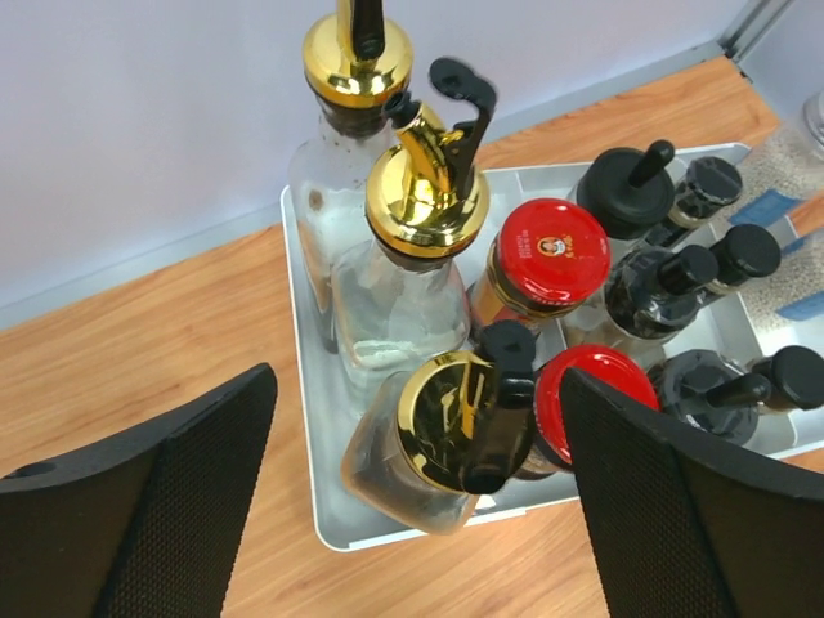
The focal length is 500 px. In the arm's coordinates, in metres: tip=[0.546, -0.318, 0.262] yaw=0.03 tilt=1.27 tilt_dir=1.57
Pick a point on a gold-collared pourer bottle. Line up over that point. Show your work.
Gold-collared pourer bottle: at (355, 52)
Spot straight below the gripper: (416, 381)
Gap right in the image ≈ -0.023 m
Gap up in the image ≈ 0.089 m
Image right, in the arm's axes = (cos(yaw), sin(yaw)) = (cos(0.03), sin(0.03)) = (1.000, 0.030)
Image up, in the arm's axes = (-sin(yaw), cos(yaw)) = (-0.030, 1.000)
Move = gap right · image right + gap up · image up = -0.023 · (1.000, 0.030) + 0.089 · (-0.030, 1.000) = (-0.026, 0.088) m
New position = tip + move = (0.546, -0.318) + (-0.026, 0.088) = (0.520, -0.230) m
Distance to move = √((-0.026)² + 0.088²) = 0.092 m
Lined up before moving (within 0.02 m)? 0.092 ≥ 0.02, so no
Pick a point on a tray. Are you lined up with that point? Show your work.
Tray: at (348, 524)
Spot straight below the gripper: (416, 381)
Gap right in the image ≈ -0.024 m
Gap up in the image ≈ -0.038 m
Image right, in the arm's axes = (cos(yaw), sin(yaw)) = (cos(0.03), sin(0.03)) = (1.000, 0.030)
Image up, in the arm's axes = (-sin(yaw), cos(yaw)) = (-0.030, 1.000)
Move = gap right · image right + gap up · image up = -0.024 · (1.000, 0.030) + (-0.038) · (-0.030, 1.000) = (-0.023, -0.039) m
New position = tip + move = (0.546, -0.318) + (-0.023, -0.039) = (0.523, -0.357) m
Distance to move = √((-0.023)² + (-0.039)²) = 0.045 m
Lined up (within 0.02 m)? 0.045 ≥ 0.02, so no
